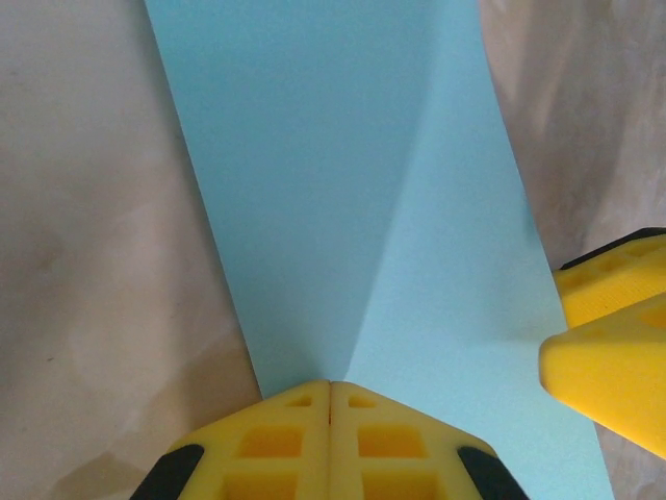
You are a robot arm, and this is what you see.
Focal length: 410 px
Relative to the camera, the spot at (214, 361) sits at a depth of 8 cm.
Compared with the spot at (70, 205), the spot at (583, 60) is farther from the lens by 10 cm.
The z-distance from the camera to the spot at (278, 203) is 8 cm.
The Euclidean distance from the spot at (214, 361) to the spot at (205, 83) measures 5 cm.
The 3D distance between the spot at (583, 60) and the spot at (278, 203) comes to 15 cm.
